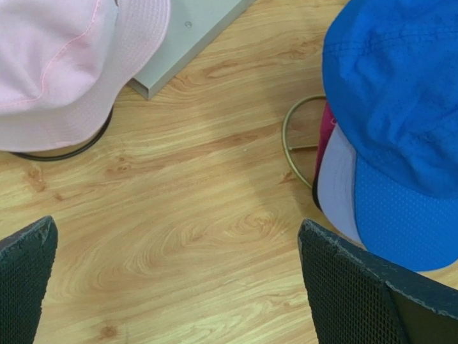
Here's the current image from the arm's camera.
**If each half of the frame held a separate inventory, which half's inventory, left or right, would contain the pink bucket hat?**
left

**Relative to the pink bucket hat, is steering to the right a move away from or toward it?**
away from

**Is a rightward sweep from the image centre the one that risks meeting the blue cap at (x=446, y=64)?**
yes

